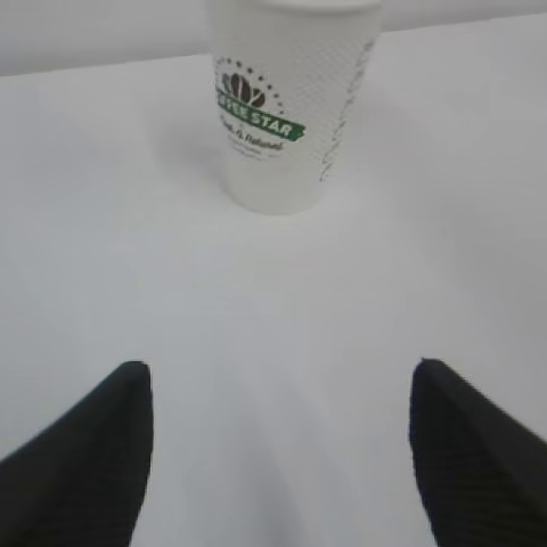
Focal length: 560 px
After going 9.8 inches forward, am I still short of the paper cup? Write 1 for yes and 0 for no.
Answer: 0
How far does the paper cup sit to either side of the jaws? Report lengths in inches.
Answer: right: 0.2 inches
